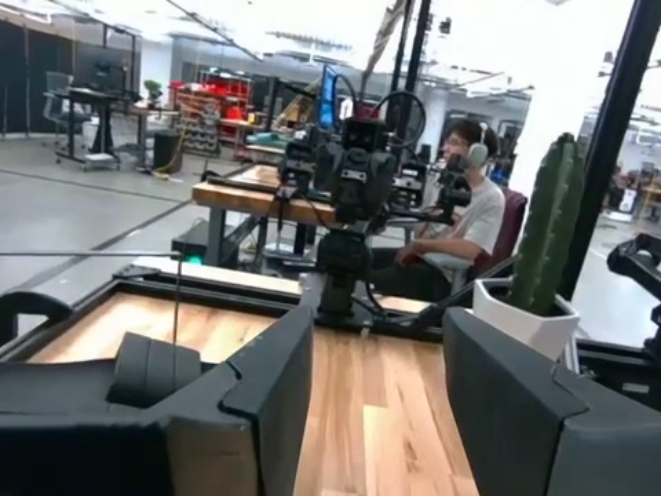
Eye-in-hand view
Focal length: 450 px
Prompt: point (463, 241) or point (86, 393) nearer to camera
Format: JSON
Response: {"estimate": "point (86, 393)"}

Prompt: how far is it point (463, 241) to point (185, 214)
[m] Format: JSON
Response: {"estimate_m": 3.28}

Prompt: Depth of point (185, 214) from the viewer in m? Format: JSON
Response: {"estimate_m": 4.53}

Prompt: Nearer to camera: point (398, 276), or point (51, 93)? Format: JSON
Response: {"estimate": "point (398, 276)"}

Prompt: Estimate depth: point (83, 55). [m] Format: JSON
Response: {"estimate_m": 5.21}

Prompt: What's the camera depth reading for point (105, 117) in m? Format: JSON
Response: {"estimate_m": 5.52}

